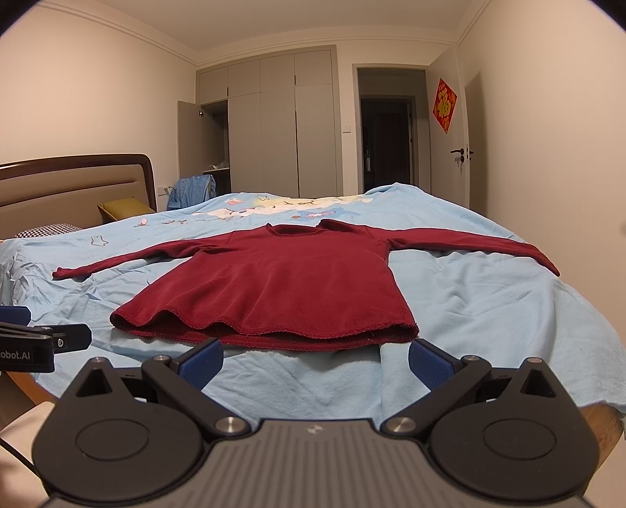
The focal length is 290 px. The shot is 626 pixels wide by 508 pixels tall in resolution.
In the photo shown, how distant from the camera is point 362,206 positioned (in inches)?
46.95

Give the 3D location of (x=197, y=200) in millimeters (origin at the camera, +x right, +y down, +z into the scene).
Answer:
(-1227, -739, 2730)

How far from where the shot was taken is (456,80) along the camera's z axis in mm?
1838

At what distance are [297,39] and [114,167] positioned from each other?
7.974ft

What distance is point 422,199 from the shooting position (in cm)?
116.9

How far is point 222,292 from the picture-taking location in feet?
1.199

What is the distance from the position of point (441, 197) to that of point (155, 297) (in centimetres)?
281.2

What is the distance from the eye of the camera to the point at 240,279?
403 mm

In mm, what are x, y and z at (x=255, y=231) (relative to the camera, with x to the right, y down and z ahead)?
(-161, -107, 740)

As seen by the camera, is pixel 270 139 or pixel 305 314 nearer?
pixel 305 314

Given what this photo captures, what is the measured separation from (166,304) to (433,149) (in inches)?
119.14

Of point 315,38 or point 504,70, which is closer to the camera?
point 504,70

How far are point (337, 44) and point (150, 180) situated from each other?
2.440 m

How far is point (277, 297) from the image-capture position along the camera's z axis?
345mm

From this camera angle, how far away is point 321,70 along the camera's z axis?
262.5cm

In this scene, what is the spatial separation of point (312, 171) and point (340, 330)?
2955 mm

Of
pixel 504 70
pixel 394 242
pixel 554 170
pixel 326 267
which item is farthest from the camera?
pixel 504 70

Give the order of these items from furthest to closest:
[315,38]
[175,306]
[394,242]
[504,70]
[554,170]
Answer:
[315,38], [504,70], [554,170], [394,242], [175,306]

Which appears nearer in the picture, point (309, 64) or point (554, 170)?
point (554, 170)

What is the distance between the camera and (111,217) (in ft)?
5.286

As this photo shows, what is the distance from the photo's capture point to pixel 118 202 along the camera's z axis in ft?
5.603

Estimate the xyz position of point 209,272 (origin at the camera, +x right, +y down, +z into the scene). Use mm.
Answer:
(-184, -1, 470)

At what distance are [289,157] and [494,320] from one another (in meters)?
3.037
